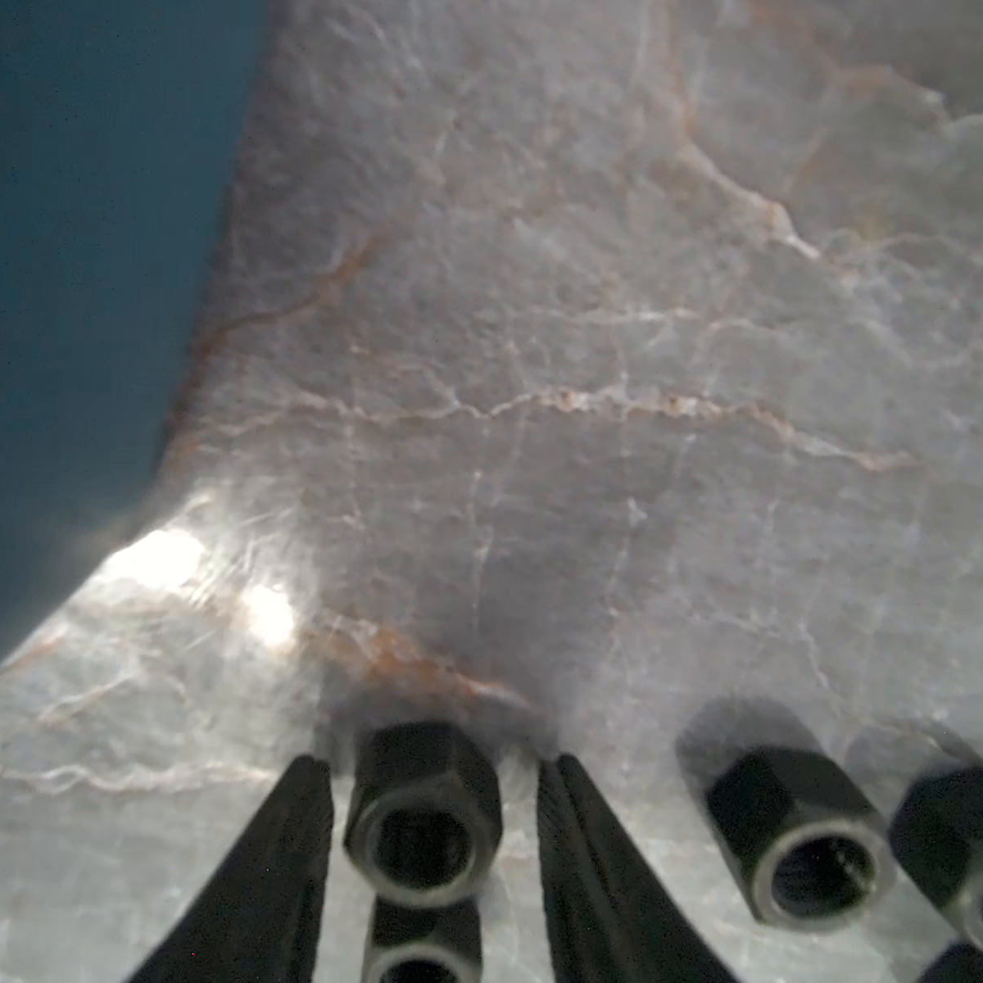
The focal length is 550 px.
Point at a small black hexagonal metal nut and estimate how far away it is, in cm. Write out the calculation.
Pixel: (422, 837)
Edges: (351, 802), (502, 827)
Span in the image = √((502 − 351)² + (827 − 802)²) = 153 px
Real span ≈ 2.4 cm
Depth = focal length × real span ÷ span in the image = 550 × 2.4 ÷ 153 = 8.6 cm
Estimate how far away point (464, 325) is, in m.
0.078
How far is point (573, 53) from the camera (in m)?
0.070
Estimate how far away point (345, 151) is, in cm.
7.3
